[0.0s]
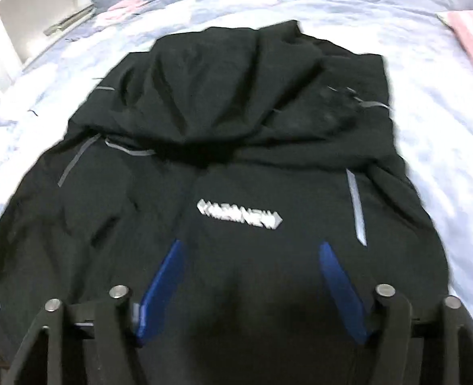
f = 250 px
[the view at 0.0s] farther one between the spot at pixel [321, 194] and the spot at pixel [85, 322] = spot at pixel [321, 194]
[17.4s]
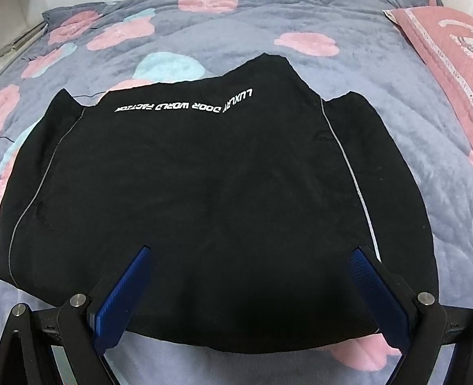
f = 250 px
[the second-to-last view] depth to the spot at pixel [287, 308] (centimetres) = 17.2
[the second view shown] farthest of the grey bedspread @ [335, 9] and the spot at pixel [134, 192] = grey bedspread @ [335, 9]
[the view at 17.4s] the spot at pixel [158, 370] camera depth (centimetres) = 16.7
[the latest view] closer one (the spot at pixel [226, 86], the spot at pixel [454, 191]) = spot at pixel [226, 86]
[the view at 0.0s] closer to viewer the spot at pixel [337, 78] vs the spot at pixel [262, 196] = spot at pixel [262, 196]
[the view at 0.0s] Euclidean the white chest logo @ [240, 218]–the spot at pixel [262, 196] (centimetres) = 3.0
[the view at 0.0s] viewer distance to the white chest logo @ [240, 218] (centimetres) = 21.9
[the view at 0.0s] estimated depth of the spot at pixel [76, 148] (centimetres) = 31.1
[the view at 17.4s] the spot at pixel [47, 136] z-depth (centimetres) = 25.0
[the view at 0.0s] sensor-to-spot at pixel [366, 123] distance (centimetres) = 23.7
